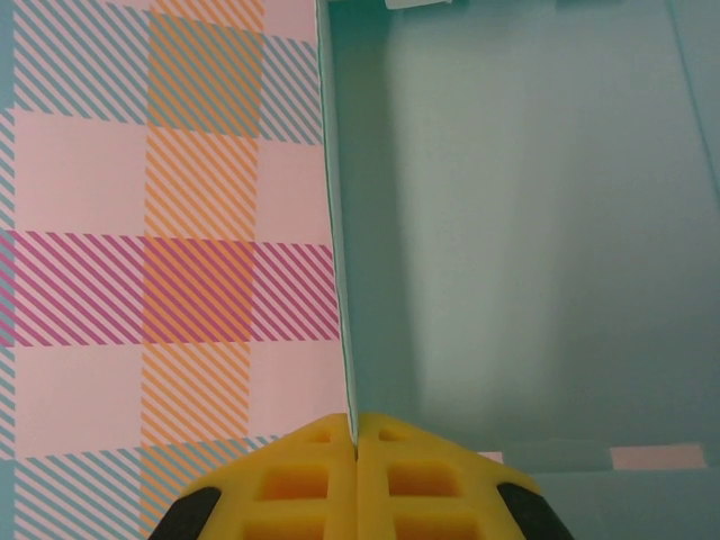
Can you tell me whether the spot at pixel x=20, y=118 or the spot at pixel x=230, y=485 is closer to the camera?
spot at pixel x=230, y=485
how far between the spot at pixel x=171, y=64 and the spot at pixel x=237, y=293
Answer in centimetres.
19.1
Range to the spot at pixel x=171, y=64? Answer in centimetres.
34.8
